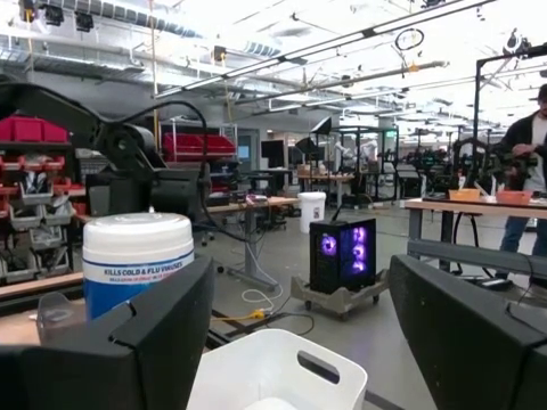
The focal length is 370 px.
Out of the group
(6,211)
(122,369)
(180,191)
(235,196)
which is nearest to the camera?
(122,369)

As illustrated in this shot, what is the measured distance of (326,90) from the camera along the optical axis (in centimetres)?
528.1

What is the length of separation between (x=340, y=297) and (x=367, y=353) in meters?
0.35

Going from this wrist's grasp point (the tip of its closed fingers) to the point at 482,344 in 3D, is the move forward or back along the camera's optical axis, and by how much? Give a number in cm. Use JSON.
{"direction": "back", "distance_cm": 4.2}

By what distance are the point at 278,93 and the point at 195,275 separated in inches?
209.50

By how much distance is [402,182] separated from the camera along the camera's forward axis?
4.79m

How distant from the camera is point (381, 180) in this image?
4930 mm

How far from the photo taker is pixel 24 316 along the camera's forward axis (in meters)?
0.67

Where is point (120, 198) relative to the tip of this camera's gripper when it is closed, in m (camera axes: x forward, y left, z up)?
(0.395, 0.221, 0.028)

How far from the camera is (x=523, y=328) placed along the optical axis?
63mm

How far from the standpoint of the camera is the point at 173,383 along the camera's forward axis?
0.07 meters

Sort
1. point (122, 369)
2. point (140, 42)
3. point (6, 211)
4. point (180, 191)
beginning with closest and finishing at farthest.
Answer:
point (122, 369) → point (180, 191) → point (6, 211) → point (140, 42)

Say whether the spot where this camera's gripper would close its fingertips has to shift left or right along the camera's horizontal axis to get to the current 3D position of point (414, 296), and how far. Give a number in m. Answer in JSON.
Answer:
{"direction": "right", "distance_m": 0.027}

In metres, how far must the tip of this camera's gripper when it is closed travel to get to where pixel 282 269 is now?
3.22

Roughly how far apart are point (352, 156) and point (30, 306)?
4.72m

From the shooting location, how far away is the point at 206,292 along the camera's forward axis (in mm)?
95

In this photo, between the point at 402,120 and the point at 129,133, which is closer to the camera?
the point at 129,133

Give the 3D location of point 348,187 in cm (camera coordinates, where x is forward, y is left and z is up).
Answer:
(496.9, -99.2, 23.7)

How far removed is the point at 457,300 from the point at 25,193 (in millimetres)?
2502

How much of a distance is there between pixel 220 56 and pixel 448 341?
5.19 meters

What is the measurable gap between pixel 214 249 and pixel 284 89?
259.2 cm

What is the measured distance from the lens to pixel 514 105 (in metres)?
3.92

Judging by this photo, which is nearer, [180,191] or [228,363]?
[228,363]

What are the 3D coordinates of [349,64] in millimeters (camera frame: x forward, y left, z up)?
(5207, -1059, 1980)

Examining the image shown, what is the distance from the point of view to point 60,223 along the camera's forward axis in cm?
223.2

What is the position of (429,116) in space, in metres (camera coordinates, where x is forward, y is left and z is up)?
(5.132, -2.141, 1.220)
